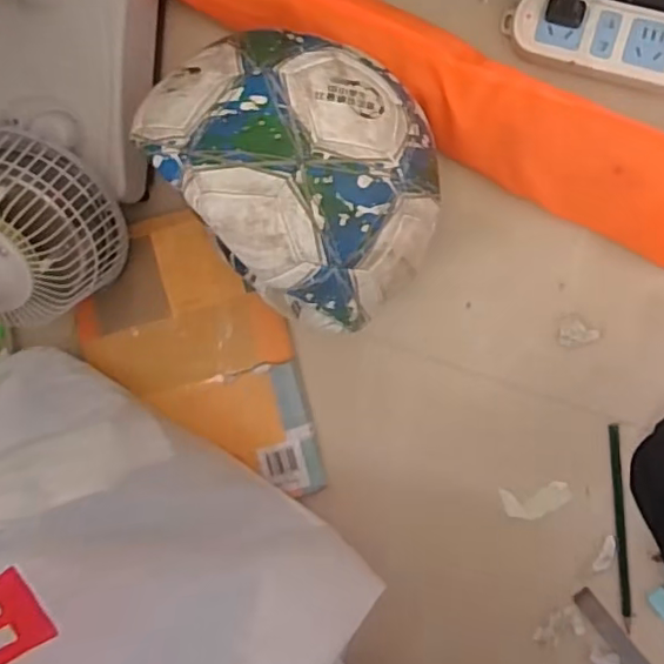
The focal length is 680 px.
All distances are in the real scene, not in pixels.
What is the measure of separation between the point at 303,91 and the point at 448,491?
350 mm

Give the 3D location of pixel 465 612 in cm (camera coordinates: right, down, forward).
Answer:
(11.3, 23.1, 57.8)

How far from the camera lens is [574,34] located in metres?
0.471

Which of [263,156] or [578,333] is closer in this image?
[263,156]

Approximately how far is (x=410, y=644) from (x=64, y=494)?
0.307 meters

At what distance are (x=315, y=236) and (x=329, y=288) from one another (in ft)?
0.126

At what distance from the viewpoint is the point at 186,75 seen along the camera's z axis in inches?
16.33

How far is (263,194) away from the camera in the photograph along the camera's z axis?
382 mm

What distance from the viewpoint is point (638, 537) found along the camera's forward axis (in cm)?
53.4

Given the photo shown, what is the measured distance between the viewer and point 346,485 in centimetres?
58.7

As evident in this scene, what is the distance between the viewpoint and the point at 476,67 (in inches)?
18.55

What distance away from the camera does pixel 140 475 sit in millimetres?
513

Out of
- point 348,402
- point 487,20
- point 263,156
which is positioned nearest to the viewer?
point 263,156

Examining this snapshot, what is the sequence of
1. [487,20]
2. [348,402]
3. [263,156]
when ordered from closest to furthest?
[263,156] → [487,20] → [348,402]

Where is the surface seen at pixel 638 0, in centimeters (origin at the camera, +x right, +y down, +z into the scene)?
(22.6, -24.4, 45.8)

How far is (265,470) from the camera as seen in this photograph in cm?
58.8

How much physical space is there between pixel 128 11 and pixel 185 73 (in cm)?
15.7

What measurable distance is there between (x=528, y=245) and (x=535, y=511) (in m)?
0.217

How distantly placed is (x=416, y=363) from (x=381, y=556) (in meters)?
0.164

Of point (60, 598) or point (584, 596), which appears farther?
point (584, 596)

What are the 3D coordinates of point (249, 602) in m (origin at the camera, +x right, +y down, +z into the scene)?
(-0.046, 0.156, 0.420)

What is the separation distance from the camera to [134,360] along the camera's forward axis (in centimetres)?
61.1

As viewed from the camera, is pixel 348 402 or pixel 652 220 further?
pixel 348 402
